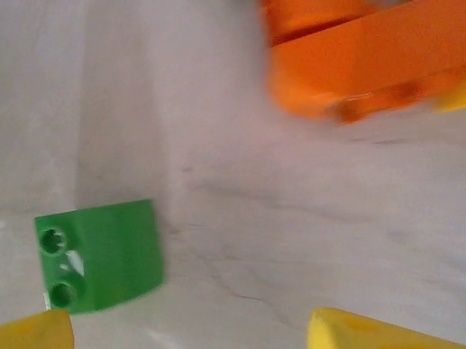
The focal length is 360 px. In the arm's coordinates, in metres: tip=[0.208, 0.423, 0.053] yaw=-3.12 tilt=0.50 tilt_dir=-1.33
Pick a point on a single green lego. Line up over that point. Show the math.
Single green lego: pixel (99, 256)
Going straight down, the gripper lands at: (200, 293)
Error right in the image ≈ -0.029 m
Error up in the image ≈ 0.017 m
Image right, in the arm's axes = (cos(yaw), sin(yaw)) = (cos(-3.12), sin(-3.12)) = (-1.000, -0.022)
Image up, in the arm's axes = (-sin(yaw), cos(yaw)) = (0.022, -1.000)
Move = error right × image right + error up × image up = -0.029 × (-1.000, -0.022) + 0.017 × (0.022, -1.000) = (0.029, -0.016) m
Target = tip + move = (0.208, 0.423) + (0.029, -0.016) = (0.237, 0.407) m
Length of the move = √(0.029² + (-0.016)²) = 0.033 m
Lined up before the move (within 0.02 m)? 0.033 ≥ 0.02, so no
